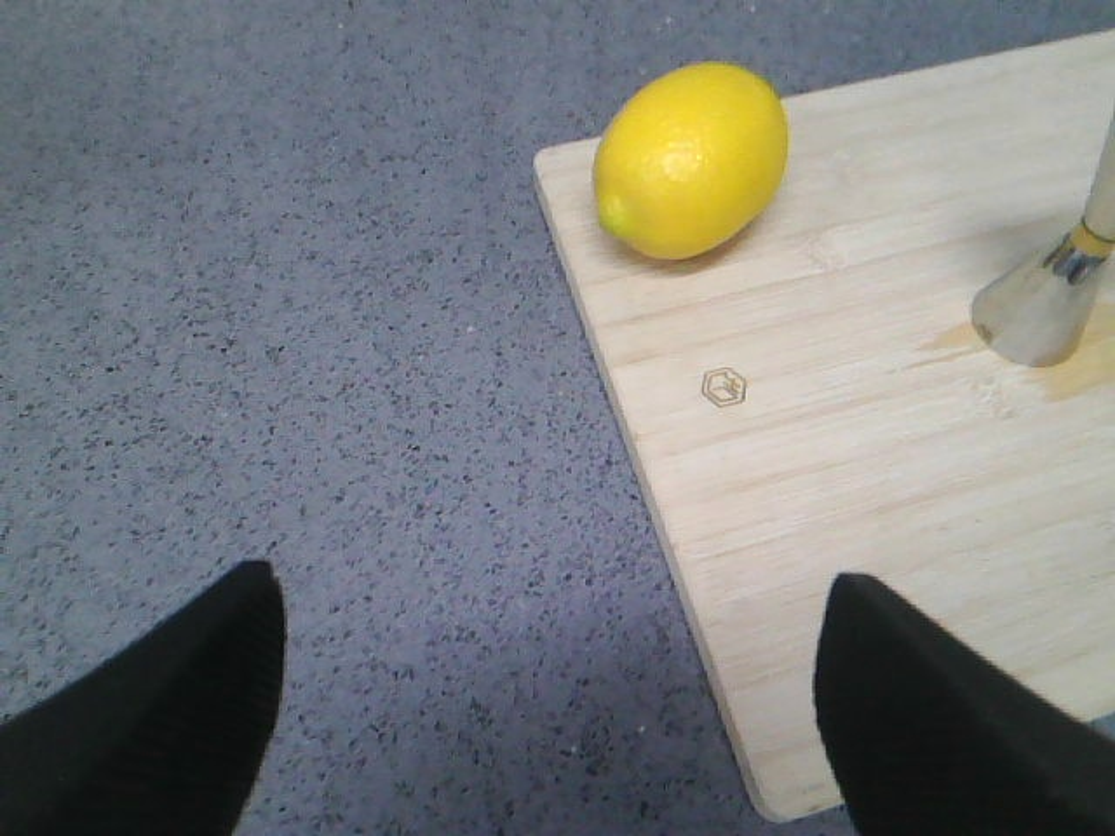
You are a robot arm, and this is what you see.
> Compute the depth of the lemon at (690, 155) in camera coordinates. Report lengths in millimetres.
That's 305 mm.
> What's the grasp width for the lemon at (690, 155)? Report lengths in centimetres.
About 7.9 cm across.
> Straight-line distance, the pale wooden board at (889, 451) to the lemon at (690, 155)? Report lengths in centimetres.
Somewhere around 12.7 cm.
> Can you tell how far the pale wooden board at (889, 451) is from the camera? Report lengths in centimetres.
Depth: 30.8 cm.
